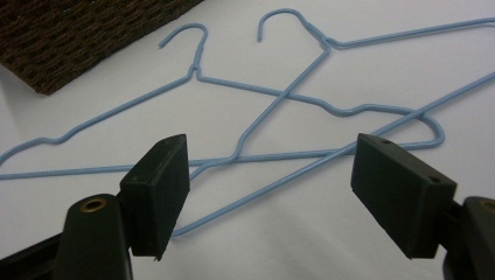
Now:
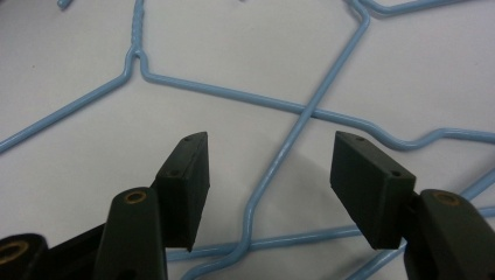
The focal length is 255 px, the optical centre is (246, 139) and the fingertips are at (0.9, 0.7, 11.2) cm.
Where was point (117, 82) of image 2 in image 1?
[181, 81]
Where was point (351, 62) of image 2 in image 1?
[316, 70]
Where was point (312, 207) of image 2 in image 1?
[282, 142]
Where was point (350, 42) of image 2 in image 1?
[317, 60]
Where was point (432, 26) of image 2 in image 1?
[372, 53]
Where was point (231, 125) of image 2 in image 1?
[240, 102]
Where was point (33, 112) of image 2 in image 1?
[135, 95]
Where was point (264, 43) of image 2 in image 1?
[267, 62]
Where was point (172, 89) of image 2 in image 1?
[211, 84]
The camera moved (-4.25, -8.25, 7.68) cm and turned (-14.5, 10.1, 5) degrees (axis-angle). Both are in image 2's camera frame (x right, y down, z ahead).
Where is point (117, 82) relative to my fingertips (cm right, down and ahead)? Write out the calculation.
Same point in image 1: (181, 81)
Lens distortion: small
With the camera's turn undone = (181, 81) rotated by (14.5, -10.1, -5) degrees = (112, 10)
Shift in y = 10 - 82 = -72 px
Pixels from centre = 10 - 139 = -129 px
Depth = (focal length * move down - pixels from centre * move ahead) / shift = (255 * (-8.25) - (-129) * 7.68) / (-72) = (-2103.75 - (-990.72)) / (-72) = -1113.03 / (-72) = 15.5 cm
Right of the camera = (x - centre x) * depth / focal length = (117 - 246) * 15.5 / 255 = -7.8 cm
Down from the camera = (y - centre y) * depth / focal length = (82 - 139) * 15.5 / 255 = -3.5 cm
From the fingertips = (right, down, depth) - fingertips = (-7.8, -3.5, 15.5) - (0.9, 0.7, 11.2) = (-8.7, -4.2, 4.3) cm
Between the fingers? no
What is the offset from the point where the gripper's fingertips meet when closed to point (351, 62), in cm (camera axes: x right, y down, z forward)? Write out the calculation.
Same point in image 1: (316, 70)
Lens distortion: small
With the camera's turn undone = (316, 70) rotated by (14.5, -10.1, -5) degrees = (265, -7)
Shift in x = 265 - 351 = -86 px
Pixels from centre = 265 - 246 = 19 px
Depth = (focal length * move right - pixels from centre * move ahead) / shift = (255 * (-4.25) - 19 * 7.68) / (-86) = (-1083.75 - 145.92) / (-86) = -1229.67 / (-86) = 14.3 cm
Right of the camera = (x - centre x) * depth / focal length = (351 - 246) * 14.3 / 255 = 5.9 cm
Down from the camera = (y - centre y) * depth / focal length = (62 - 139) * 14.3 / 255 = -4.3 cm
From the fingertips = (right, down, depth) - fingertips = (5.9, -4.3, 14.3) - (0.9, 0.7, 11.2) = (5.0, -5.0, 3.1) cm
Between the fingers? no
